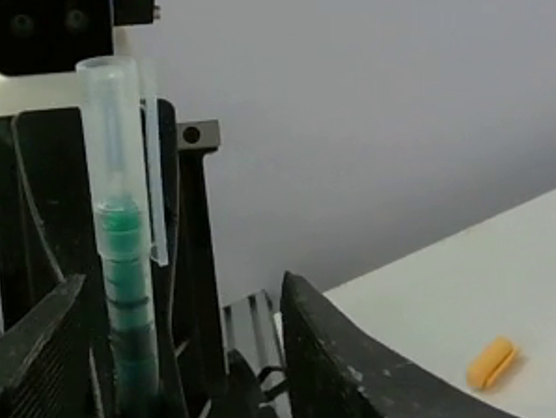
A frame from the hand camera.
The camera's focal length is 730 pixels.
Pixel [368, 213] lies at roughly 795 mm from the camera.
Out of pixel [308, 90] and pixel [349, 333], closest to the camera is pixel [349, 333].
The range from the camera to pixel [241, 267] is 801 mm.
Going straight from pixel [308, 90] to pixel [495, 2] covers 198 mm.
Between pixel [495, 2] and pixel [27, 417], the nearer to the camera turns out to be pixel [27, 417].
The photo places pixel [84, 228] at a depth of 205 mm.
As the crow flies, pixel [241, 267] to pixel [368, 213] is 148 mm.
